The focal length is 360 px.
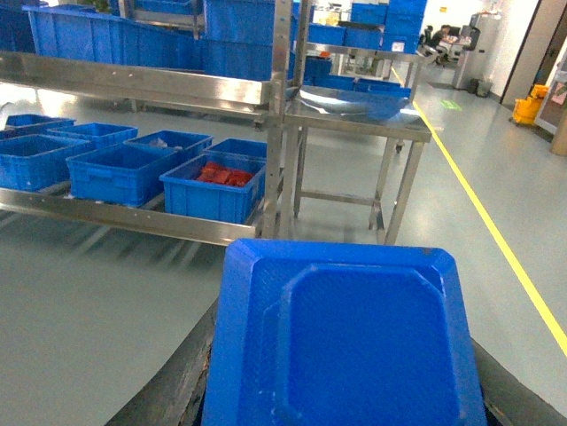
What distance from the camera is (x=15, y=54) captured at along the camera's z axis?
3.941ft

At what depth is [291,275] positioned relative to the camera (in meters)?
0.07

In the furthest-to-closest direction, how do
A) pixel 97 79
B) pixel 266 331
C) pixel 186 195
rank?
pixel 186 195, pixel 97 79, pixel 266 331

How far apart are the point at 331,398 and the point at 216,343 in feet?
0.07

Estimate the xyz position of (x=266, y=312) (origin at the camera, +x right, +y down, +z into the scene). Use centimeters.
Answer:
(-0.4, 1.6, 6.5)

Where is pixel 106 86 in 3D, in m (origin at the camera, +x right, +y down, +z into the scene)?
(-0.619, -0.456, 1.199)

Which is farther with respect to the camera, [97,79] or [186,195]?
[186,195]

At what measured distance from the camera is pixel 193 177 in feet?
5.45

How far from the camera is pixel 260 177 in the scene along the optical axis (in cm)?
159.6

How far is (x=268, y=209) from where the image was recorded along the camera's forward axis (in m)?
1.51

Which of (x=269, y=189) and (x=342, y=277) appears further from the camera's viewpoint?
(x=269, y=189)

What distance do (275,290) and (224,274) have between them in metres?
0.01

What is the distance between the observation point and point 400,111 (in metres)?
1.55

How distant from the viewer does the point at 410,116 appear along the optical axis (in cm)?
146.6

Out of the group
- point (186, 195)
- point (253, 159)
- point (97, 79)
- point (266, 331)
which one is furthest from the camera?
point (253, 159)

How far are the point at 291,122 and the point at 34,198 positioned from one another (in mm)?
1112

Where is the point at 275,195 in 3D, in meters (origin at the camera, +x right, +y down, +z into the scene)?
(-0.062, -0.107, 1.464)

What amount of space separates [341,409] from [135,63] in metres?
1.50

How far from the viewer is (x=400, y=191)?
1431 millimetres

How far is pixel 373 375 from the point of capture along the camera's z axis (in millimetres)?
64

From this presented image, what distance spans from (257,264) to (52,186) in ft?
6.01

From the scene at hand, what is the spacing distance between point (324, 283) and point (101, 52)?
4.747 feet

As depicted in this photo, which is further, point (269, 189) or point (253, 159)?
point (253, 159)
